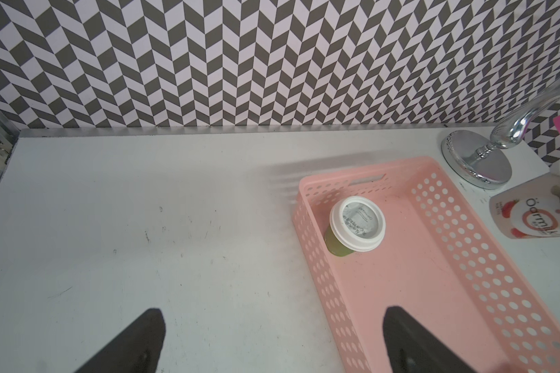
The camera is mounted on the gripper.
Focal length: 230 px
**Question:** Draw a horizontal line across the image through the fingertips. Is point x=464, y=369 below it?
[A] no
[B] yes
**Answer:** B

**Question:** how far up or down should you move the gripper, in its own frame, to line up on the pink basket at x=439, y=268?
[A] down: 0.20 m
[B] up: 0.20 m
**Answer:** A

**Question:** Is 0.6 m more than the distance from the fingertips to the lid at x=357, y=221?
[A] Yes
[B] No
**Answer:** A

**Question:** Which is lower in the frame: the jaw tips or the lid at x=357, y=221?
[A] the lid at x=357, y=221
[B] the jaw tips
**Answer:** B

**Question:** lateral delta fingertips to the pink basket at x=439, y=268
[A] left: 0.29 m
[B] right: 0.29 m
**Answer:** B

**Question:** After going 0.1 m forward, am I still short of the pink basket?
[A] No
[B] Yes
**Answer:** B

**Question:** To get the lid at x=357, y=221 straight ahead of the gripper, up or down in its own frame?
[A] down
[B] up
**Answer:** A

